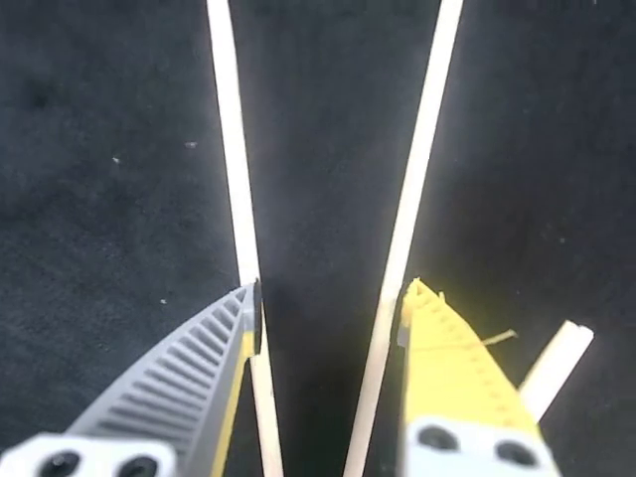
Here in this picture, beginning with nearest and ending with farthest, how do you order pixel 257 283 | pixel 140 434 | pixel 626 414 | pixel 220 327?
pixel 140 434, pixel 220 327, pixel 257 283, pixel 626 414

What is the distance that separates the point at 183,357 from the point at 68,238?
0.164ft

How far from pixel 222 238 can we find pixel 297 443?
0.214 feet

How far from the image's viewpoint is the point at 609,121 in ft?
0.459

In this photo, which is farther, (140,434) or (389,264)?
(389,264)

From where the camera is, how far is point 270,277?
0.423 feet

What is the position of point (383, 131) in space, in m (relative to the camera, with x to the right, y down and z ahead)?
(0.022, -0.029, 0.129)

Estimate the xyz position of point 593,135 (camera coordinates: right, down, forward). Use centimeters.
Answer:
(8.8, -3.0, 14.0)

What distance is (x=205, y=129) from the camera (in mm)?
122

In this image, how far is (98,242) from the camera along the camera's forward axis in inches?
4.77

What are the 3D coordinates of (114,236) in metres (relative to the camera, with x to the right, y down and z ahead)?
(-0.052, 0.001, 0.122)

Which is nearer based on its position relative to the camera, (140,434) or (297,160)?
(140,434)

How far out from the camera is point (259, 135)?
0.409 feet

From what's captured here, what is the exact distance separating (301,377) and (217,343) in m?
0.041

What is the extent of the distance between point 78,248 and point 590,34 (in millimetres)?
161

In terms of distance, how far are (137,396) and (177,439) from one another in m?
0.014

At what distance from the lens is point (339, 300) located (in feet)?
0.435

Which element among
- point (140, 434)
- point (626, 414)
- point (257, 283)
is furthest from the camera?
point (626, 414)

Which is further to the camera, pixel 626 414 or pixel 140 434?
pixel 626 414

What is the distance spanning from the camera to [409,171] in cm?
13.2

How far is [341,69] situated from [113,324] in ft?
0.309

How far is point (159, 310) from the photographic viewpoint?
125mm

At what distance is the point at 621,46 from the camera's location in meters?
0.138
